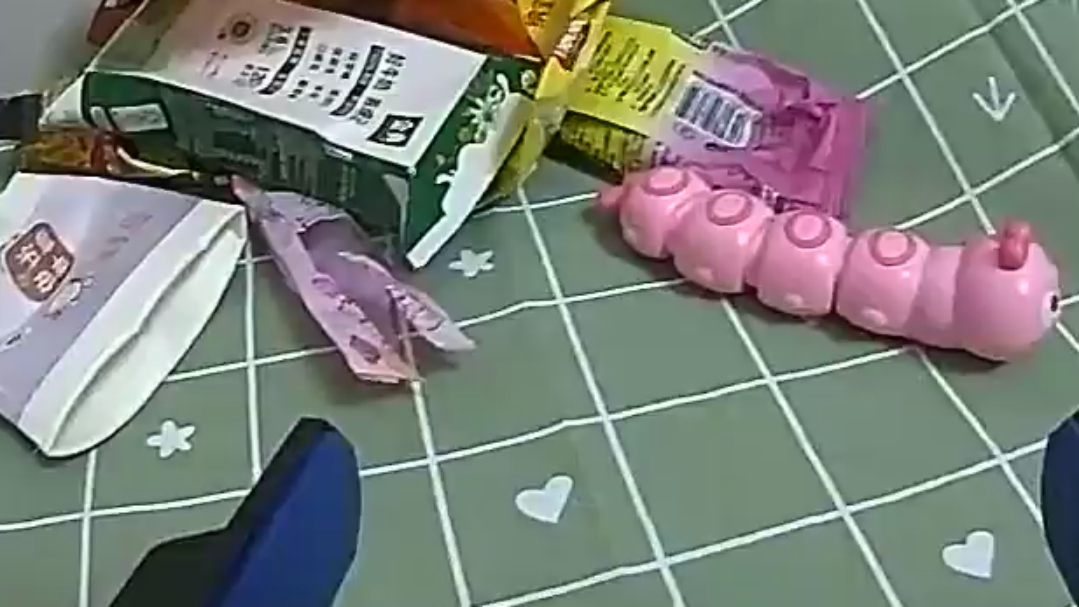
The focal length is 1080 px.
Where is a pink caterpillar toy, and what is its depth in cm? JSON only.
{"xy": [983, 298], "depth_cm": 28.8}
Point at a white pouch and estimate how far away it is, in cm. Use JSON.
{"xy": [70, 289], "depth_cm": 28.3}
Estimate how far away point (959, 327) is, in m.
0.294
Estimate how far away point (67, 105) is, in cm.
32.2
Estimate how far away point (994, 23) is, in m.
0.365
